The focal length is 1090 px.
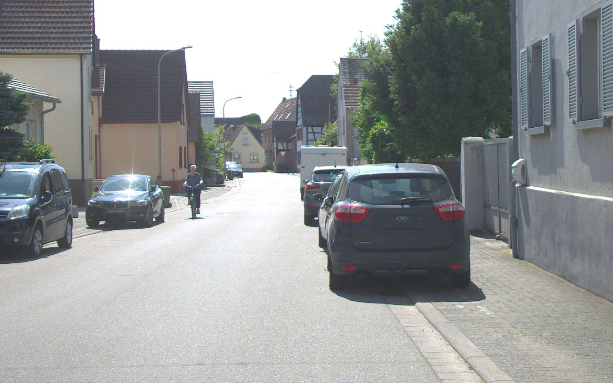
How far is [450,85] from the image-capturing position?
26.2 m

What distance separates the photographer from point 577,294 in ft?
40.8

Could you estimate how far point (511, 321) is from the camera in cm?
1082

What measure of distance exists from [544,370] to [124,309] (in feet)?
16.8

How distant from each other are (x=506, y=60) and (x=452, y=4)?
193 centimetres

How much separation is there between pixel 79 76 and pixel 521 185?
108ft

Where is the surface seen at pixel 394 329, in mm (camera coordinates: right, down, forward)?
(878, 1372, 10646)

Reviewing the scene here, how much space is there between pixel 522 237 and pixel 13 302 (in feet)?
26.5

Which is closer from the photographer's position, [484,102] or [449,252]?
[449,252]

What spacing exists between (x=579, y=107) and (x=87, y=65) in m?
36.3

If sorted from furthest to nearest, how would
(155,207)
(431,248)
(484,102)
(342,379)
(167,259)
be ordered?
(155,207) → (484,102) → (167,259) → (431,248) → (342,379)

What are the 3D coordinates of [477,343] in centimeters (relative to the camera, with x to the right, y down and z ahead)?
(152, 136, 962)

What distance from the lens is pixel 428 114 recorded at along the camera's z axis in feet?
88.0

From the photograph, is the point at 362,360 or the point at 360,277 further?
the point at 360,277

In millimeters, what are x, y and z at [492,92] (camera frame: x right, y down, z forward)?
(4407, -2229, 25681)

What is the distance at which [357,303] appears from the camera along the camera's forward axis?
12.7 m

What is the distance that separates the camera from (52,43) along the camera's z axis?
46.9 metres

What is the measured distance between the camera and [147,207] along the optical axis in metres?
31.2

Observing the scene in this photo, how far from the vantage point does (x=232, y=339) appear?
9756mm

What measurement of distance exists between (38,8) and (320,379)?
4319cm

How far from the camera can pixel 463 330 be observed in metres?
10.4

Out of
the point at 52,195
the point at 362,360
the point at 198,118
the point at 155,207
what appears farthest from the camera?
the point at 198,118

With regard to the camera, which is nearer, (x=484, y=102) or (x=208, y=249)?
(x=208, y=249)
